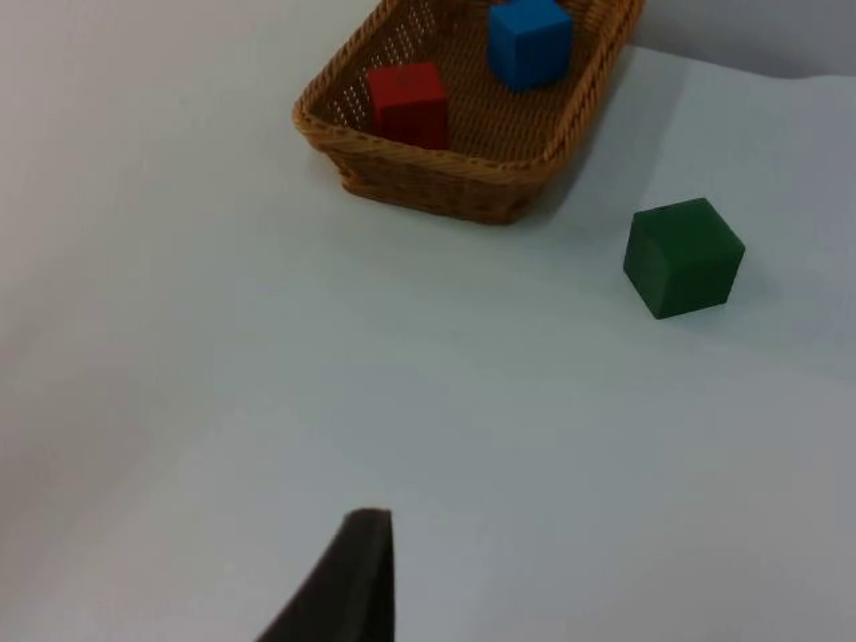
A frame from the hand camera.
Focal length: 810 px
**Question:** between the green cube @ <685, 253> and the red cube @ <408, 92> which is further from camera
Answer in a sentence.
**Answer:** The red cube is the farther one.

**Question:** The green cube @ <685, 253> less wide than 34 millimeters?
**Answer:** No

**Question:** Please tell me the depth of the basket @ <512, 141> as seen from the camera. Tell me briefly.
**Answer:** About 621 millimeters.

